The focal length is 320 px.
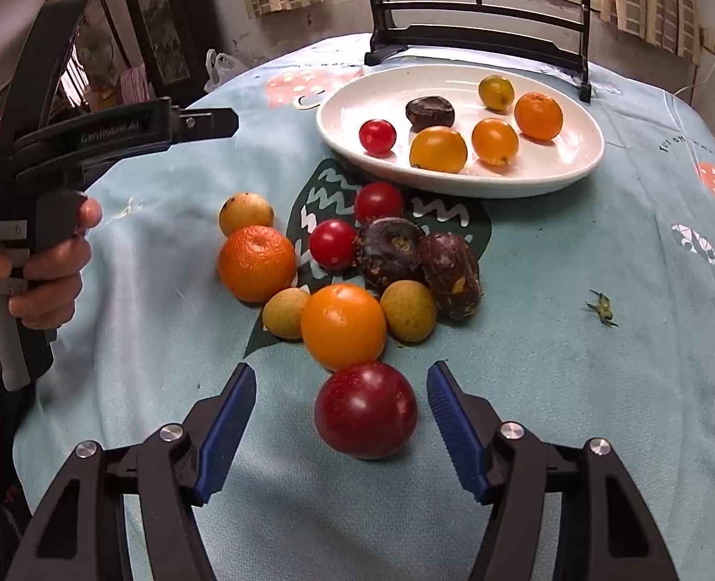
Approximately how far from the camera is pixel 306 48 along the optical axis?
1.912 ft

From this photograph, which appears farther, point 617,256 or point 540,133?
point 540,133

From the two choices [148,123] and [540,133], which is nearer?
[148,123]

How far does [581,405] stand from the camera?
0.11 metres

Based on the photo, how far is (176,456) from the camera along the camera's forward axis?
0.211ft

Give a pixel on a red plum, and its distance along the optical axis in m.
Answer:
[366, 409], 0.103 m

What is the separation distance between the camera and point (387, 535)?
0.10 meters

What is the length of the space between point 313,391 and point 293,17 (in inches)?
58.91

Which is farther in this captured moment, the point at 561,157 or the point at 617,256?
the point at 561,157

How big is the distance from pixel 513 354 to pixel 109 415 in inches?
8.48

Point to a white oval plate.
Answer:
(547,173)

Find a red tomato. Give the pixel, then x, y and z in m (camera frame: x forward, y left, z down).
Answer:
(377, 136), at (0.223, -0.016, -0.115)

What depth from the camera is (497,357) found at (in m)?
0.14

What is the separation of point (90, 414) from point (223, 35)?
5.904 feet

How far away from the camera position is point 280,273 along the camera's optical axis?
0.552 feet

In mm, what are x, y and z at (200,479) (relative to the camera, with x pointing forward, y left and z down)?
(60, 37, 45)

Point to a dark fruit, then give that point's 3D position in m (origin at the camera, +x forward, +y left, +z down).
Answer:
(430, 112), at (0.239, -0.063, -0.150)

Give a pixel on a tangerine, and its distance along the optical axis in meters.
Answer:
(256,263), 0.163 meters

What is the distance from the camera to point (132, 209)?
11.15 inches

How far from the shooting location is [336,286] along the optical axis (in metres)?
0.14

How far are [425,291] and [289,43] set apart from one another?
1.49 m

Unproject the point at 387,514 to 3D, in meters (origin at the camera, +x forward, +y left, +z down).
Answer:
(0.106, -0.013, 0.089)

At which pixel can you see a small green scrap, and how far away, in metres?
(601, 307), 0.138 metres
